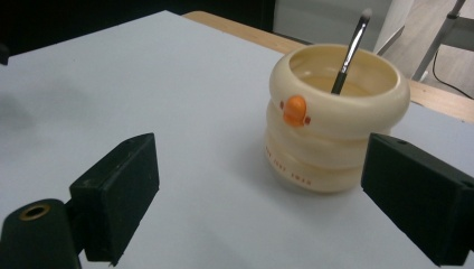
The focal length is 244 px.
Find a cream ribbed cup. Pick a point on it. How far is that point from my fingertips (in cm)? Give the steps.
Where the fingertips would meet: pixel (255, 148), depth: about 11.2 cm
Cream ribbed cup: pixel (332, 119), depth: about 15.9 cm
Forward = object depth - fingertip depth = 15.9 - 11.2 = 4.7 cm
Right of the fingertips: about 5.4 cm
Down from the fingertips: about -1.6 cm
Distance = sqrt(forward^2 + right^2 + down^2) = sqrt(4.7^2 + 5.4^2 + (-1.6)^2) = 7.3 cm
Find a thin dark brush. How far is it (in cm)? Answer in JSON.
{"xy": [349, 50], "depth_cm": 18.3}
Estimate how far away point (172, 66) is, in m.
0.386
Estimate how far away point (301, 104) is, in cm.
16.2
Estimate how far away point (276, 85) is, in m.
0.181
